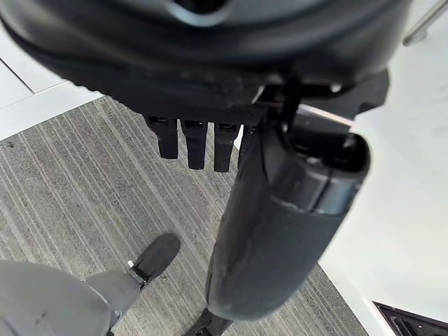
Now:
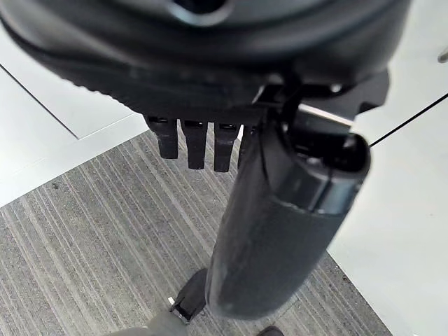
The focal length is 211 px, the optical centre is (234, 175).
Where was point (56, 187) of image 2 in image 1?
[11, 145]
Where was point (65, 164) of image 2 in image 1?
[20, 121]
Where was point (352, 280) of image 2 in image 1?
hidden
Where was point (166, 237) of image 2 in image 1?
[127, 202]
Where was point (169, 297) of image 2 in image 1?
[129, 260]
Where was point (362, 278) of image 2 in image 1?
hidden
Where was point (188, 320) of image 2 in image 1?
[146, 281]
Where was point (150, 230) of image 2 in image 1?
[111, 194]
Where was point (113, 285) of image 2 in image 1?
[70, 247]
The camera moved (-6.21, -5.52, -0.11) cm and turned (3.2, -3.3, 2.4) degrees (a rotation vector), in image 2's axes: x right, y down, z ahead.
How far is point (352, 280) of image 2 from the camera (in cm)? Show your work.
In image 1: hidden, so can't triangulate
Estimated depth: about 60.7 cm
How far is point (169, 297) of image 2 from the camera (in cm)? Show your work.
In image 1: (129, 260)
Lens distortion: small
Corrected for the turn = (129, 260) rotated by (-3.2, 3.3, -2.4) degrees = (145, 276)
Parallax in x = 145 - 169 = -24 px
Pixels from centre = 145 - 234 = -89 px
Depth = (focal length * move right - pixels from centre * move ahead) / parallax = (211 * (-6.21) - (-89) * (-0.11)) / (-24) = (-1310.31 - 9.79) / (-24) = -1320.1 / (-24) = 55.0 cm
